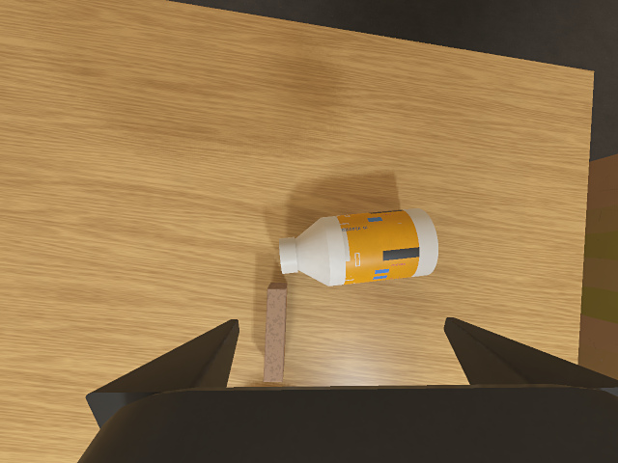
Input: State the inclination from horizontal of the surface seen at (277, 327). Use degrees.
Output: 0 deg
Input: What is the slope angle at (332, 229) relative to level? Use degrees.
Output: 37 deg
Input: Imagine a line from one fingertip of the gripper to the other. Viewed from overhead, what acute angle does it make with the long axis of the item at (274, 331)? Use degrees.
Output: 88 deg
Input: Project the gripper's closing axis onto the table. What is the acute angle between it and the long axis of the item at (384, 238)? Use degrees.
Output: 5 deg
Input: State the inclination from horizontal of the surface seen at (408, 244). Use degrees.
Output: 1 deg
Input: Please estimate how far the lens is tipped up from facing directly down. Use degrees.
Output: 5 deg
